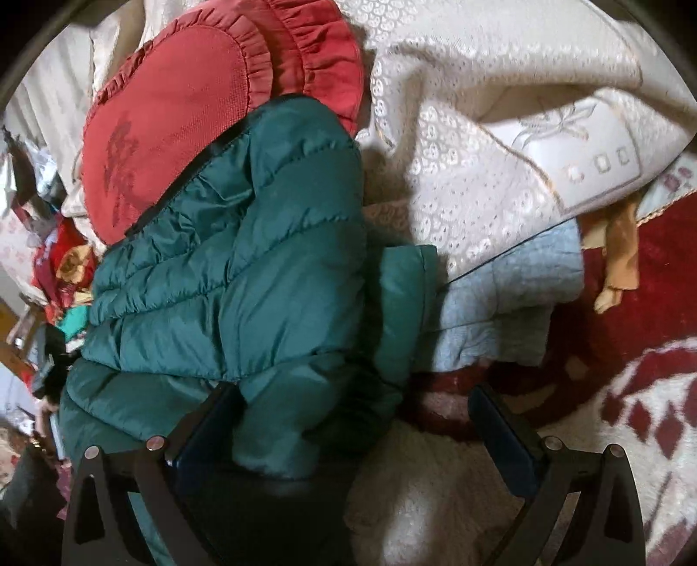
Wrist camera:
Which one is more distant from the lens: the surface at column 327, row 219 or the surface at column 281, row 464?
=> surface at column 327, row 219
Locate the red frilled cushion with one point.
=> column 183, row 122
Depth estimate for the surface at column 211, row 251, please. Report lengths in m. No need to be exact. Leave out the unit.
=> 0.13
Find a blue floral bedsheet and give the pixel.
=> no blue floral bedsheet in this image
how far away is the surface at column 229, row 200 from the pale blue cloth at column 501, row 314
Report lengths in m. No need to be exact. Leave out the unit.
=> 0.16
